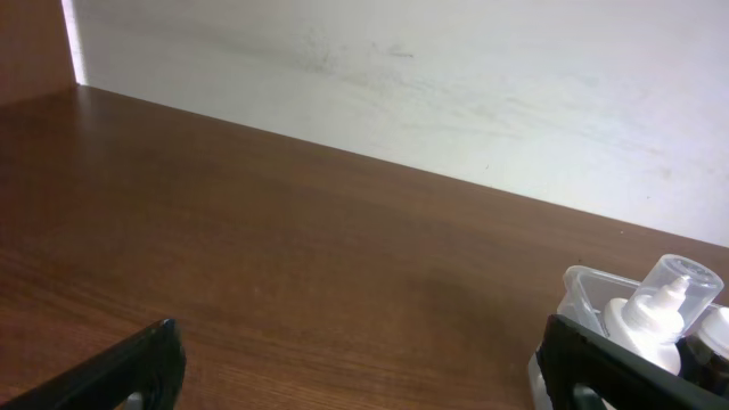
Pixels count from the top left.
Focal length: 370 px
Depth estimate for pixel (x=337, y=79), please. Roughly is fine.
Roughly 23 inches.

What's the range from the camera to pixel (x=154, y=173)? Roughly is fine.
Roughly 18 inches.

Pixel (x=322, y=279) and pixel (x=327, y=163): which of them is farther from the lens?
Pixel (x=327, y=163).

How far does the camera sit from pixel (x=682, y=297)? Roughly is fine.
Roughly 8 inches.

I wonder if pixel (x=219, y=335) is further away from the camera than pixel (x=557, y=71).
No.

